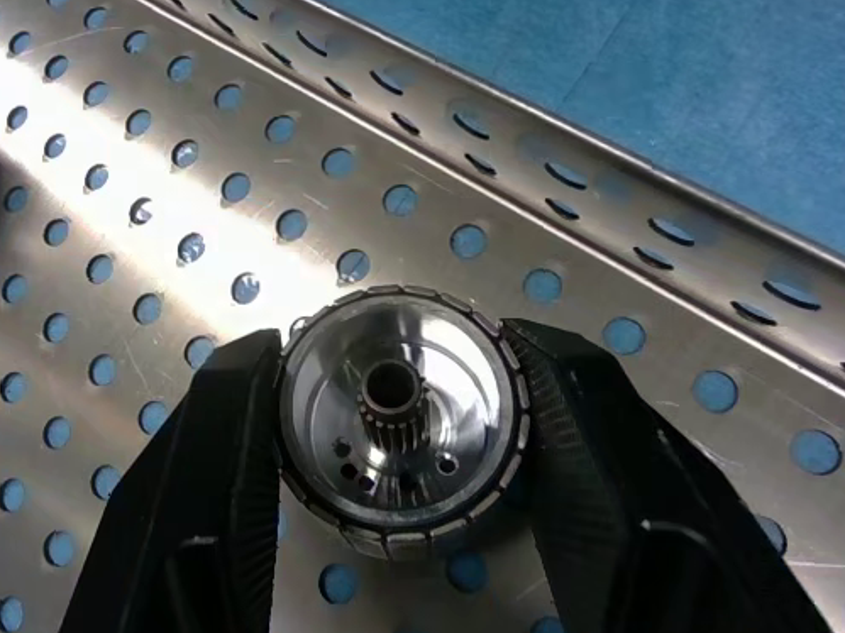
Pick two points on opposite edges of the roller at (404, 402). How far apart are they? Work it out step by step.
Physical size ~ 3.7 cm
Edges: (404, 288), (404, 549)
Apparent size = 549 - 288 = 261 px
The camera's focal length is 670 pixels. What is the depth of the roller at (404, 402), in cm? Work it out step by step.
Depth = focal length * physical size / apparent size = 670 * 3.7 / 261 = 9.5 cm
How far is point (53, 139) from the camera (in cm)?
16.7
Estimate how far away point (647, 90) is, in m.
0.14
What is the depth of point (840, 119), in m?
0.12
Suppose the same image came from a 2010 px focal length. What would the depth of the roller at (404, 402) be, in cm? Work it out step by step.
Depth = focal length * physical size / apparent size = 2010 * 3.7 / 261 = 28.5 cm
